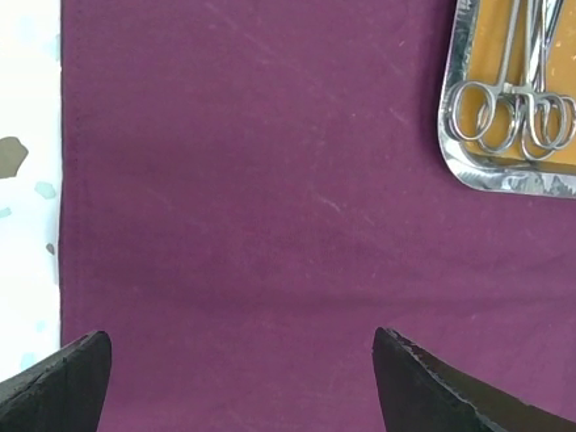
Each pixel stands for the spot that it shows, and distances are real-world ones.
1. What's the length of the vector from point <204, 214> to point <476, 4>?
161 millimeters
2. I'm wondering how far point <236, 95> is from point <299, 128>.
33 millimeters
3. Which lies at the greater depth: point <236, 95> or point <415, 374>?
Point <236, 95>
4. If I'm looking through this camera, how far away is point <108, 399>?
237 millimeters
